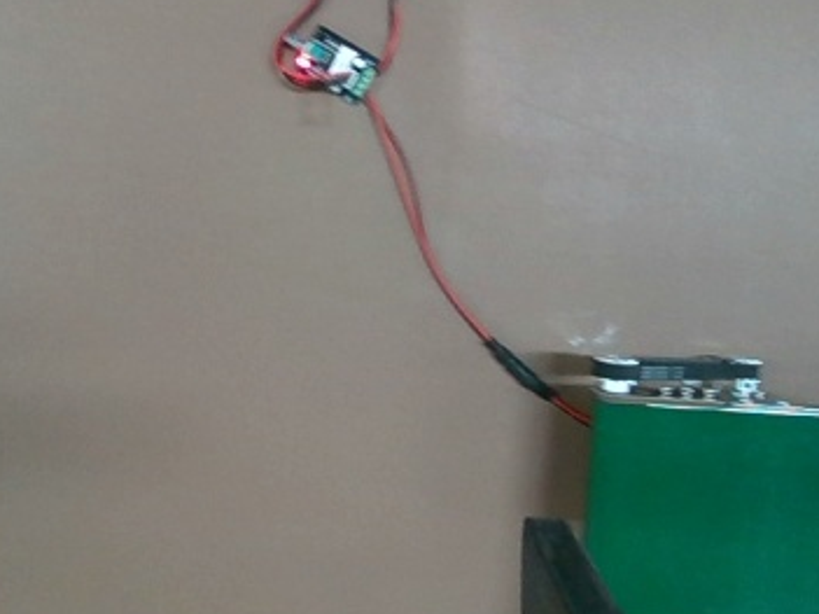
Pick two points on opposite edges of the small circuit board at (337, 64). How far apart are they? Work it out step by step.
Actual size ≈ 5.5 cm
Edges: (301, 43), (371, 85)
Size in the image = √((371 - 301)² + (85 - 43)²) = 82 px
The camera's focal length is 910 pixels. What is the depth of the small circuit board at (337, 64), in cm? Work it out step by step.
Distance from the camera = focal length × actual size / size in the image = 910 × 5.5 / 82 = 61.0 cm
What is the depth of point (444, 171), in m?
0.624
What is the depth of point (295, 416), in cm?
62.0
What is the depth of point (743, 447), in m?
0.568
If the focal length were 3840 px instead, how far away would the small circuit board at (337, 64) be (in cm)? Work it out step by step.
Distance from the camera = focal length × actual size / size in the image = 3840 × 5.5 / 82 = 257.6 cm
